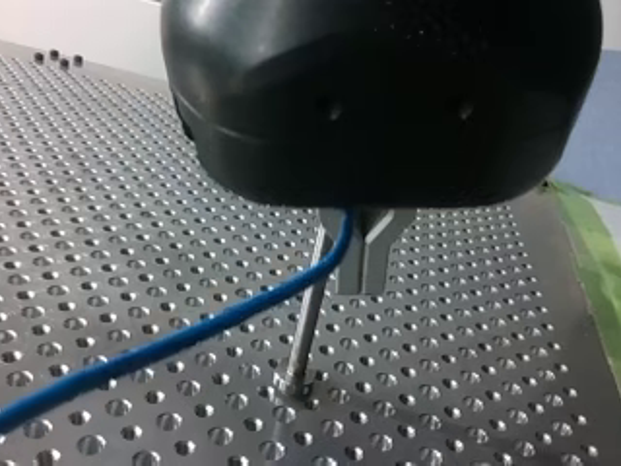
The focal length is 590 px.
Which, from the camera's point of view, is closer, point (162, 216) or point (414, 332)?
point (414, 332)

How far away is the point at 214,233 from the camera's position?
365 millimetres

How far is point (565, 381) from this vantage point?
0.294 meters

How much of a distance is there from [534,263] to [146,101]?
39.9cm

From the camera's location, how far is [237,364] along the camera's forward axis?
257 mm

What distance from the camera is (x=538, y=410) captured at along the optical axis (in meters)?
0.271

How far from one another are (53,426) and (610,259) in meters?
0.413

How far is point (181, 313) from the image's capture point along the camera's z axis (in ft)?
0.930

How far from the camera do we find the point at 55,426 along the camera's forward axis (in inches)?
8.19

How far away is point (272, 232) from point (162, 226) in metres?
0.070

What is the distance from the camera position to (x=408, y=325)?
315mm

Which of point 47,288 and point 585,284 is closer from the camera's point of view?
point 47,288

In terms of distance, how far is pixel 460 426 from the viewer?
0.248m

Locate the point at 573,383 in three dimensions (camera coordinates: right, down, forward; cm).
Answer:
(13.2, 7.6, 29.4)

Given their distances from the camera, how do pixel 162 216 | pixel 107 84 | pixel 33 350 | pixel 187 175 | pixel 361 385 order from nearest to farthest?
1. pixel 33 350
2. pixel 361 385
3. pixel 162 216
4. pixel 187 175
5. pixel 107 84

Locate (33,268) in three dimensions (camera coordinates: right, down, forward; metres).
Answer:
(-0.137, 0.018, 0.294)
